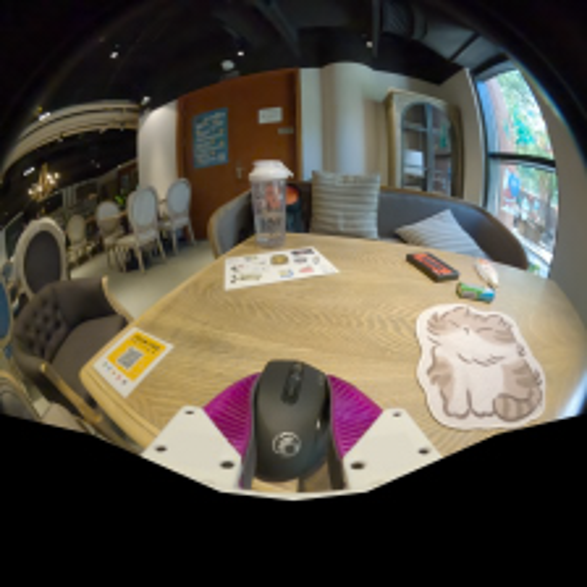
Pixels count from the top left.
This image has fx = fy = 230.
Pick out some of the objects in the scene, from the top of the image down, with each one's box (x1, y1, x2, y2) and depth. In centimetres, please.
1. glass door cabinet: [385, 89, 461, 199]; 162.4 cm
2. clear plastic cup: [249, 160, 294, 249]; 47.8 cm
3. striped pillow: [309, 170, 380, 238]; 129.6 cm
4. white dining chair: [160, 178, 194, 254]; 260.9 cm
5. white dining chair: [115, 186, 165, 273]; 203.9 cm
6. white dining chair: [94, 199, 126, 267]; 223.7 cm
7. striped pillow: [396, 210, 487, 257]; 111.0 cm
8. white sticker sheet: [225, 246, 338, 291]; 47.2 cm
9. black and red box: [406, 252, 459, 280]; 44.4 cm
10. green small packet: [456, 283, 495, 304]; 33.7 cm
11. yellow QR code card: [94, 328, 173, 396]; 23.5 cm

